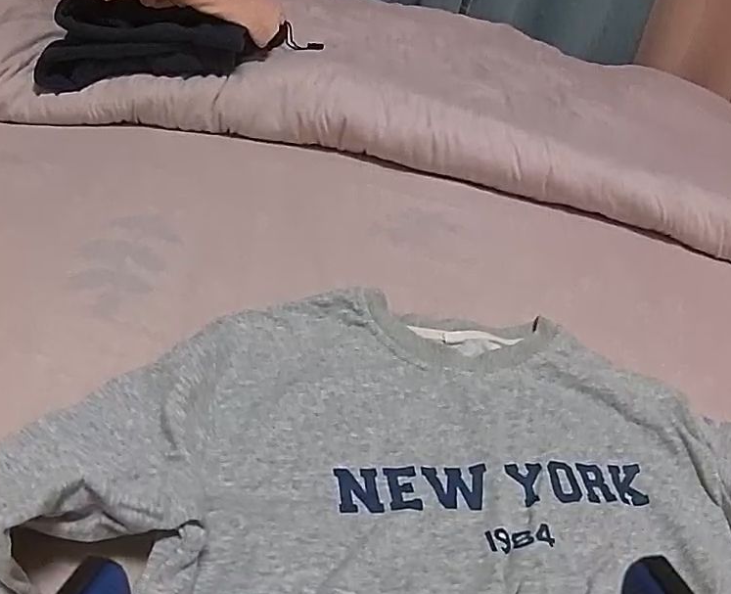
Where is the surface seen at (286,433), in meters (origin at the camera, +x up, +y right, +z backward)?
(-0.081, -0.048, -0.354)

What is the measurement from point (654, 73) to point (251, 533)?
4.626ft

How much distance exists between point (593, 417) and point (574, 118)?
2.042 ft

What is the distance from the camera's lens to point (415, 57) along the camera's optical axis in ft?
3.114

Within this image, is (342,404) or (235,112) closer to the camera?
(342,404)

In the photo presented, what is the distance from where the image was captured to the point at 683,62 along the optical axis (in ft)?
4.302

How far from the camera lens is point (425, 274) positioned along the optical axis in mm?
534

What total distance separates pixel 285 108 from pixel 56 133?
0.283m

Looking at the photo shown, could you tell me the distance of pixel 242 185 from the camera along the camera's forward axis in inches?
23.96

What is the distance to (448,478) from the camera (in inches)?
13.53

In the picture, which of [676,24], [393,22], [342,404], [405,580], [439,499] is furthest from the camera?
[676,24]

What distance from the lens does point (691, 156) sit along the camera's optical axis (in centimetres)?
88.3

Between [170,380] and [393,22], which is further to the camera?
[393,22]

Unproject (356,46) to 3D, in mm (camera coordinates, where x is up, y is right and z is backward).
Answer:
(414, -17, -929)

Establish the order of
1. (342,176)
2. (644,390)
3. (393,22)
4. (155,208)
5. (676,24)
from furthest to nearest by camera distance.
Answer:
(676,24) > (393,22) > (342,176) > (155,208) > (644,390)

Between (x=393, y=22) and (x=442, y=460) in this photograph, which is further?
(x=393, y=22)

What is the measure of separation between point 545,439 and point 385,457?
11.4cm

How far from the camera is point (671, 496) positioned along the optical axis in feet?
1.173

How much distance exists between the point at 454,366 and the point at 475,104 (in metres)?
0.489

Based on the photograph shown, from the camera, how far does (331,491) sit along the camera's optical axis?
32.3 cm

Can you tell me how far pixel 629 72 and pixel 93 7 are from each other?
113.6cm

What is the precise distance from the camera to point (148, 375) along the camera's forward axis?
367 mm

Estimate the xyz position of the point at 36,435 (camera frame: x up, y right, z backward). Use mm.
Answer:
(-75, -197, -313)
